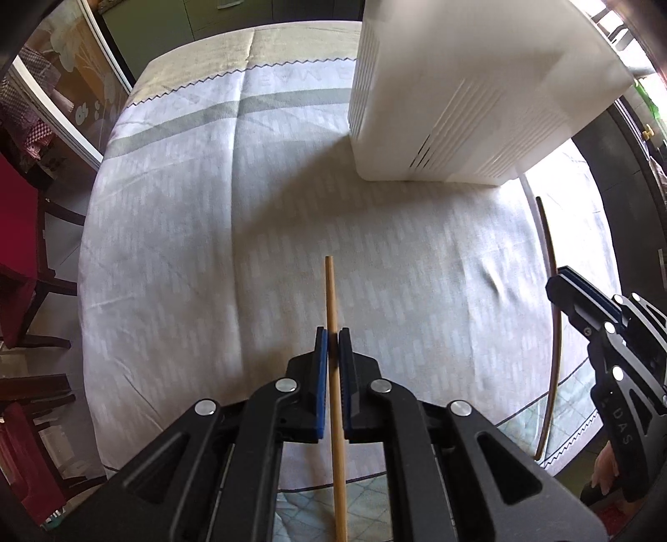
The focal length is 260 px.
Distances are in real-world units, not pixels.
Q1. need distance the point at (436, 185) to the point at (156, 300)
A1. 0.208 metres

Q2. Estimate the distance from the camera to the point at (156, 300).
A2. 0.138 metres

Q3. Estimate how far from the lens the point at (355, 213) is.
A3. 0.158 metres

